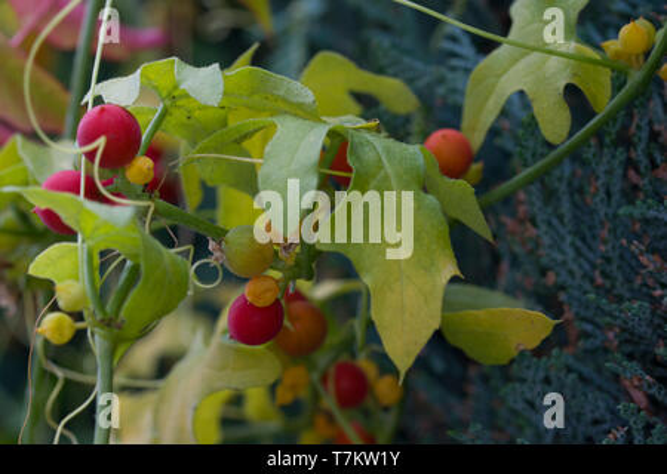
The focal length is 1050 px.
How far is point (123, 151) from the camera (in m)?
0.130
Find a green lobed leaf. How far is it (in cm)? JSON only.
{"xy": [406, 276], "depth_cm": 12.8}
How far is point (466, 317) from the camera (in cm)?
15.3
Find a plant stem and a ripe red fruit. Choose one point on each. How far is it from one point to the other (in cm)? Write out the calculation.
Plant stem: at (104, 387), depth ≈ 13.5 cm
Ripe red fruit: at (67, 187), depth ≈ 13.4 cm
Gap across the image ≈ 2.6 cm
Depth gap = 13.5 - 13.4 = 0.1 cm
Distance = sqrt(gap across the image^2 + depth gap^2) = sqrt(2.6^2 + 0.1^2) = 2.6 cm
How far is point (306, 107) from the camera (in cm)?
13.4
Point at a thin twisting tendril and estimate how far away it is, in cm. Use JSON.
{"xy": [246, 160], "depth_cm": 13.6}
